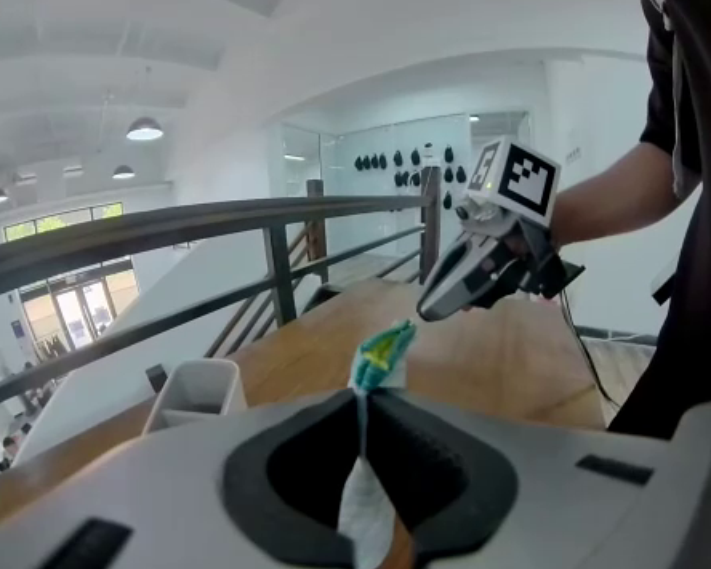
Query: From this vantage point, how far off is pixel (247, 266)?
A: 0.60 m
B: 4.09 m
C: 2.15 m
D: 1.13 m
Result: C
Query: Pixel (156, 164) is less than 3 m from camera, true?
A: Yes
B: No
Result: B
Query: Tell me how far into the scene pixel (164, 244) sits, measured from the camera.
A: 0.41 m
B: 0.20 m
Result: A
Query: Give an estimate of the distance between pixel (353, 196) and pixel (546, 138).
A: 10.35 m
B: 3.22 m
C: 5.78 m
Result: B
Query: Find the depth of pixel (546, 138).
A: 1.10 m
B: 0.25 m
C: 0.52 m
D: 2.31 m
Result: D
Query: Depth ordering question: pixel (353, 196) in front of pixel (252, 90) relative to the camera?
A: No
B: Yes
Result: B
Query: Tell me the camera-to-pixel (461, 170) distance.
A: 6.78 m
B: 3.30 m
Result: B
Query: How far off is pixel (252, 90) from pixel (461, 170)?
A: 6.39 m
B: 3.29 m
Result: B
